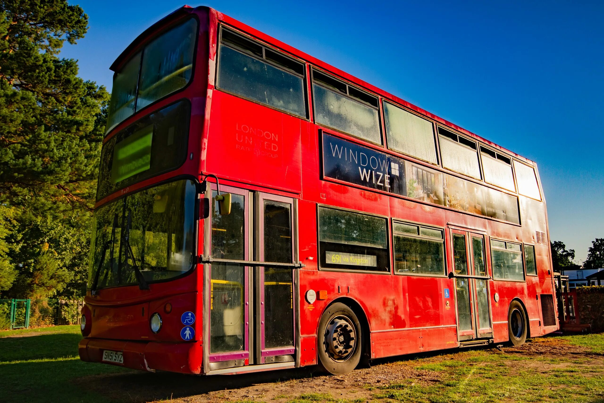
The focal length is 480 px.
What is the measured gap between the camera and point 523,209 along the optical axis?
13875 mm

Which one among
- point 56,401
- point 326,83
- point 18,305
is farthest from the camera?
point 18,305

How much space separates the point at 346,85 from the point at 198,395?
572 cm

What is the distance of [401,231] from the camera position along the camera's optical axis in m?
9.12

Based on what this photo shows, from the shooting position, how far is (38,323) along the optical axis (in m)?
27.1

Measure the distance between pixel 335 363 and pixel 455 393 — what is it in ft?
6.57

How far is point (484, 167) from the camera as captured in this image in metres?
12.4

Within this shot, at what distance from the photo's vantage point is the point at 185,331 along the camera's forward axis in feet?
18.1

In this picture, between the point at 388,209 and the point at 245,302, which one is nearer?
the point at 245,302

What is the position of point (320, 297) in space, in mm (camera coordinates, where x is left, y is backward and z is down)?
(-282, -7293, 1467)

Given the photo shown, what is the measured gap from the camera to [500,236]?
12.3 meters

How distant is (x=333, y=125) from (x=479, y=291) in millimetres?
5674

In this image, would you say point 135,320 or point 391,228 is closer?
point 135,320

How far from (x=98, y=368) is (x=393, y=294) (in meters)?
5.61

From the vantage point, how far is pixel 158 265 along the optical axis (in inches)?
236

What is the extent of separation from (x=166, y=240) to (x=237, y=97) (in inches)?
87.9

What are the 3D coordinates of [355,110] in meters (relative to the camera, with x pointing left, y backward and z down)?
(-0.98, -8.80, -1.68)

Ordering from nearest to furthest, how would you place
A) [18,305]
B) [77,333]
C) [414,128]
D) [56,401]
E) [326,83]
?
[56,401] < [326,83] < [414,128] < [77,333] < [18,305]

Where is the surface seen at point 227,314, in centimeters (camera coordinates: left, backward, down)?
(93, -598, 141)

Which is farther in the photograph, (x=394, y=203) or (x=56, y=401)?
(x=394, y=203)

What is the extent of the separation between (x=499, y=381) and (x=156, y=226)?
17.6 feet

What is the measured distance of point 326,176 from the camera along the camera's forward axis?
7879 millimetres

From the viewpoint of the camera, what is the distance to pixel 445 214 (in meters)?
10.4
